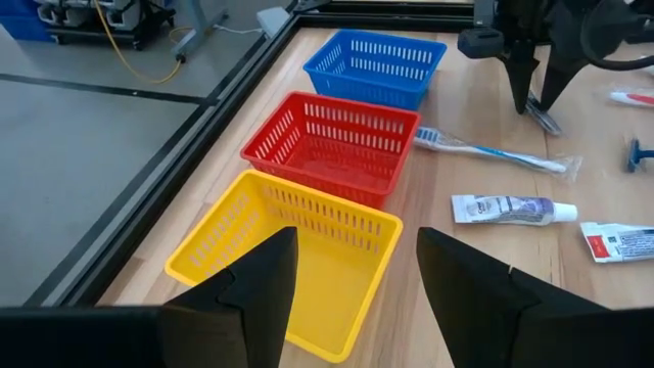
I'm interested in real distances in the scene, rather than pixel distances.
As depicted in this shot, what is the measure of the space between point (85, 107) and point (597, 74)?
8.681ft

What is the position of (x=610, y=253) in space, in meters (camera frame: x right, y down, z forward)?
(0.232, 0.054, 0.271)

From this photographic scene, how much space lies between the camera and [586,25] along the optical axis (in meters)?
0.277

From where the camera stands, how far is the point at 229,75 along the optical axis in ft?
7.438

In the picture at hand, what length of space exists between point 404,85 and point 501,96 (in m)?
0.126

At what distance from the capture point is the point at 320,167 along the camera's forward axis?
0.377 metres

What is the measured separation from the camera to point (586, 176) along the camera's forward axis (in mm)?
333

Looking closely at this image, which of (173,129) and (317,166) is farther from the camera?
(173,129)

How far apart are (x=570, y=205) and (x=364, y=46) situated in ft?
1.071

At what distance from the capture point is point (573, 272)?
0.891 ft

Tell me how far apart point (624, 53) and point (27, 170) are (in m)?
2.467

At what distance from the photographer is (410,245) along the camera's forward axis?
0.994ft

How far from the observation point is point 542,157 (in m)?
0.354

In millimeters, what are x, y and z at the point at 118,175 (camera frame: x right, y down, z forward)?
(-1099, -62, 1703)

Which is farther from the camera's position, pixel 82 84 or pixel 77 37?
pixel 77 37

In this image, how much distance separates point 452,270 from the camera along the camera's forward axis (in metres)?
0.082

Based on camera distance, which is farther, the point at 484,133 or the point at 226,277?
the point at 484,133
